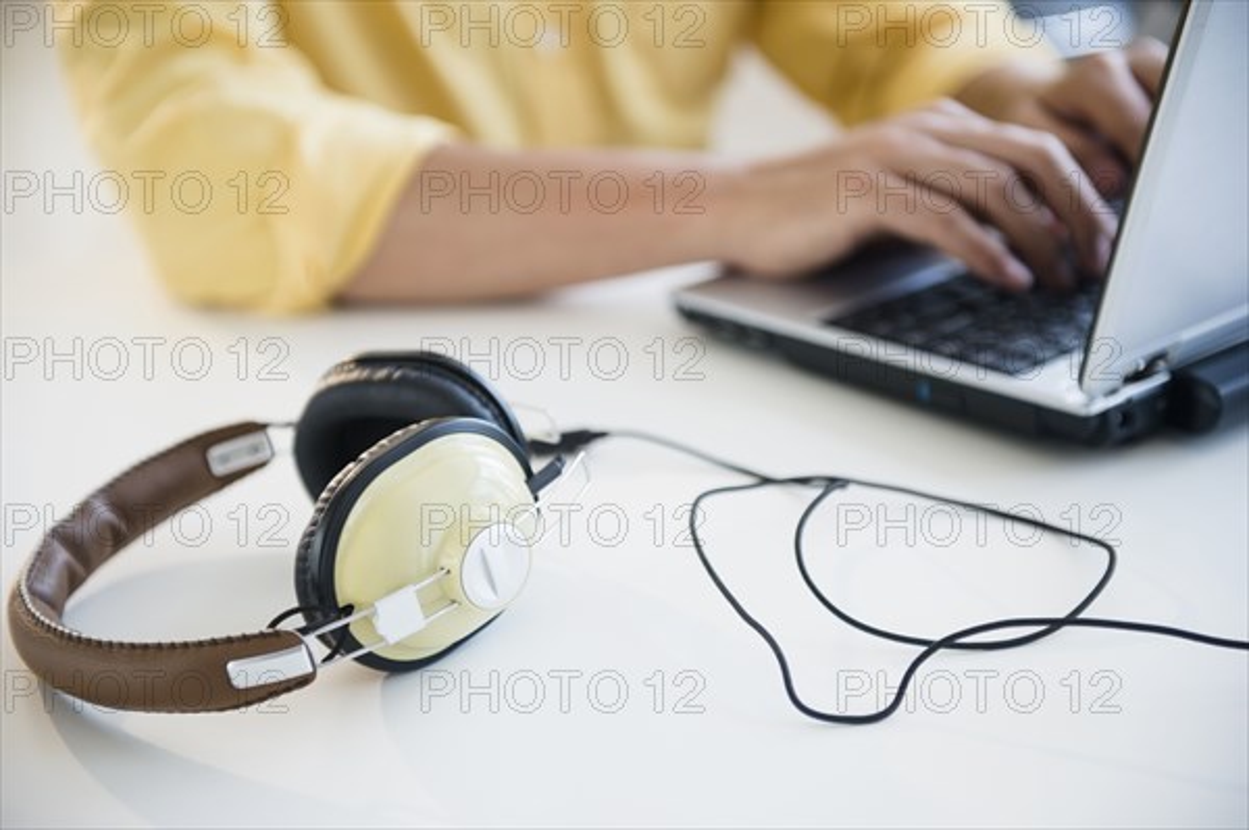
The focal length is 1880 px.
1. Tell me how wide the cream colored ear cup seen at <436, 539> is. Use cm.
Roughly 8.8 cm.
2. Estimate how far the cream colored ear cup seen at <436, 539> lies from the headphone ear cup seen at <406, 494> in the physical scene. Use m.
Roughly 0.021 m.
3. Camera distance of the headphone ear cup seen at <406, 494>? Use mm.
Roughly 682 mm.
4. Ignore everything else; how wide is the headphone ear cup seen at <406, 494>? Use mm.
Roughly 77 mm.
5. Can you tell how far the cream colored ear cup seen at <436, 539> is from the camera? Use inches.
Roughly 27.1 in.
